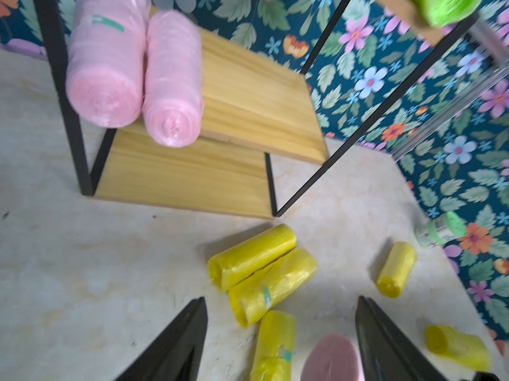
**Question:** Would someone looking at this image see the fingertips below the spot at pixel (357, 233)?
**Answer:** yes

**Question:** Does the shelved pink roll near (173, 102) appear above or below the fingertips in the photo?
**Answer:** above

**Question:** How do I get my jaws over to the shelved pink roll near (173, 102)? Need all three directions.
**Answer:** left: 87 mm / up: 63 mm / forward: 118 mm

